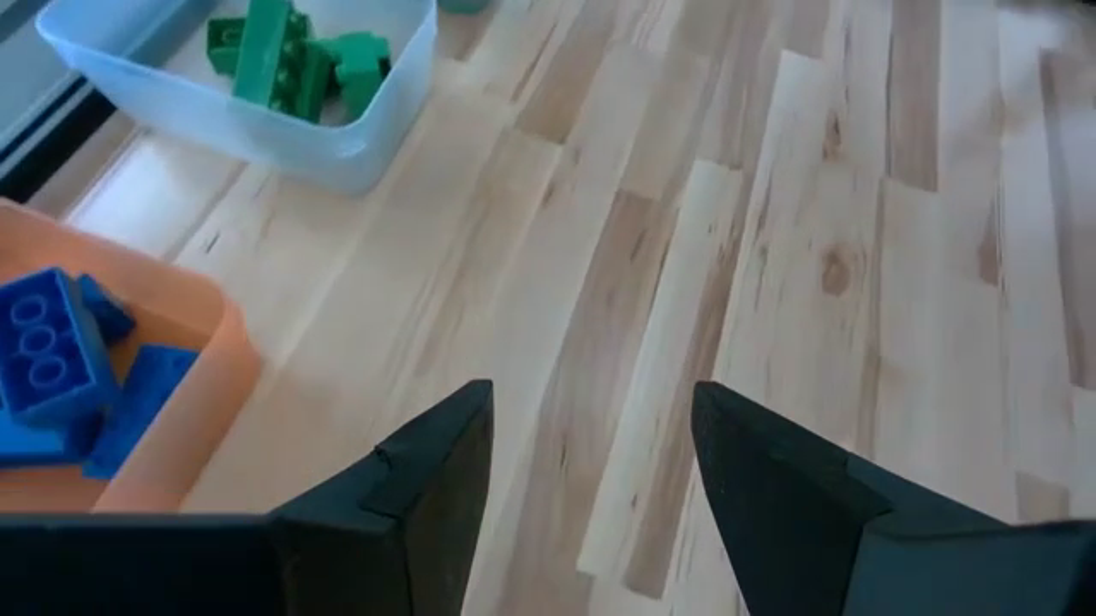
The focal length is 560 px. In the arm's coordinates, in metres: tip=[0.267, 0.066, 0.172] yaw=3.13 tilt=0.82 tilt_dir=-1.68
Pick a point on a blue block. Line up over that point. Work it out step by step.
Blue block: at (59, 384)
Spot straight below the gripper: (536, 521)
Offset right in the picture ≈ -0.202 m
Offset up in the picture ≈ 0.043 m
Picture right, in the arm's axes = (cos(yaw), sin(yaw)) = (cos(3.13), sin(3.13)) = (-1.000, 0.012)
Picture up, in the arm's axes = (-sin(yaw), cos(yaw)) = (-0.012, -1.000)
Move = offset right × picture right + offset up × picture up = -0.202 × (-1.000, 0.012) + 0.043 × (-0.012, -1.000) = (0.201, -0.045) m
Goal = tip + move = (0.267, 0.066) + (0.201, -0.045) = (0.468, 0.021) m
Distance to move = √(0.201² + (-0.045)²) = 0.206 m
Lined up before moving (within 0.02 m)? 0.206 ≥ 0.02, so no
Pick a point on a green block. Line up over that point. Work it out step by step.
Green block: at (226, 28)
Spot straight below the gripper: (536, 521)
Offset right in the picture ≈ -0.206 m
Offset up in the picture ≈ 0.291 m
Picture right, in the arm's axes = (cos(yaw), sin(yaw)) = (cos(3.13), sin(3.13)) = (-1.000, 0.012)
Picture up, in the arm's axes = (-sin(yaw), cos(yaw)) = (-0.012, -1.000)
Move = offset right × picture right + offset up × picture up = -0.206 × (-1.000, 0.012) + 0.291 × (-0.012, -1.000) = (0.203, -0.293) m
Goal = tip + move = (0.267, 0.066) + (0.203, -0.293) = (0.470, -0.227) m
Distance to move = √(0.203² + (-0.293)²) = 0.356 m
Lined up before moving (within 0.02 m)? 0.356 ≥ 0.02, so no
